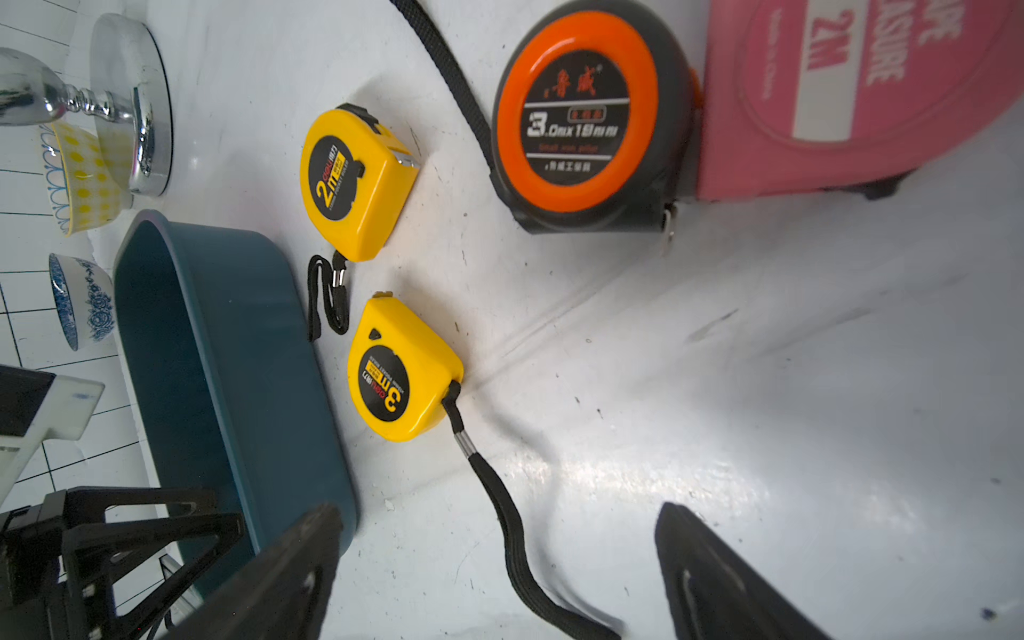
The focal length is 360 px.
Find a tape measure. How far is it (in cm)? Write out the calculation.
Position in the image: (357, 174)
Endpoints: (323, 235), (379, 122)
Apparent span = √((379 − 323)² + (235 − 122)²) = 126 px
Real span ≈ 5.8 cm
Depth = focal length × real span ÷ apparent span = 360 × 5.8 ÷ 126 = 16.6 cm
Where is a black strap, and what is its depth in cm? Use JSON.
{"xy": [524, 588], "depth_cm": 15.7}
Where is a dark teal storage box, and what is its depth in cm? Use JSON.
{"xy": [211, 321], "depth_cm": 19.2}
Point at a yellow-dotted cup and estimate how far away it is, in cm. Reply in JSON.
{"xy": [97, 198], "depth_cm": 38.2}
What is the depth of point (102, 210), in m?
0.392
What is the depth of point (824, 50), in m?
0.079
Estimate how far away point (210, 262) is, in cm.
20.2
